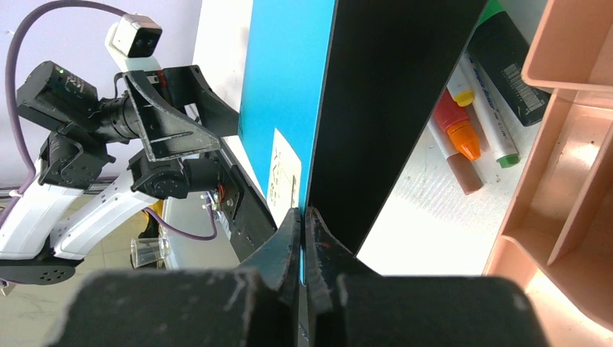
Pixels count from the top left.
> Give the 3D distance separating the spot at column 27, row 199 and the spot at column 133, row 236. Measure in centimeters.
274.4 centimeters
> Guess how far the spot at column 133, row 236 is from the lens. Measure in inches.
112.1 inches
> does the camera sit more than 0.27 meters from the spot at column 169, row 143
Yes
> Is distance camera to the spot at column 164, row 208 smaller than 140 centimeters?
Yes
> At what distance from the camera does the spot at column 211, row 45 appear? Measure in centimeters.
60.9 centimeters
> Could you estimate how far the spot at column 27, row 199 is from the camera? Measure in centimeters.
43.6 centimeters
